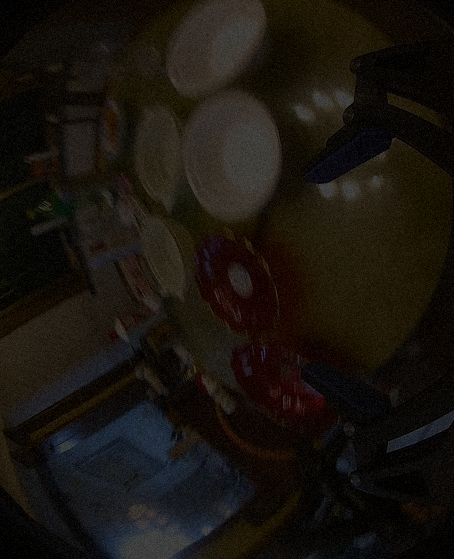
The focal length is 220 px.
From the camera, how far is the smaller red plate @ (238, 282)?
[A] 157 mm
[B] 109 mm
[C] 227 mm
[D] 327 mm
D
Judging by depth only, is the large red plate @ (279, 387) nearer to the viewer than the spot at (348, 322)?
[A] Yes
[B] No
B
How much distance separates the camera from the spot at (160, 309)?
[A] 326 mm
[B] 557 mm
B
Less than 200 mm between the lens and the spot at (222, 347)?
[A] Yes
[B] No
B
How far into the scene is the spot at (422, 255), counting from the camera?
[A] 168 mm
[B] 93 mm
A
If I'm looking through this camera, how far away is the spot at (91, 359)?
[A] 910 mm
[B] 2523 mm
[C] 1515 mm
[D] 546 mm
C
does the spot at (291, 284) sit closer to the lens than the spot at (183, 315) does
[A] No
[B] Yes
B
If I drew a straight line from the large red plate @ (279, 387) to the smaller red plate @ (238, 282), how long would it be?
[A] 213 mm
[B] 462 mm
A
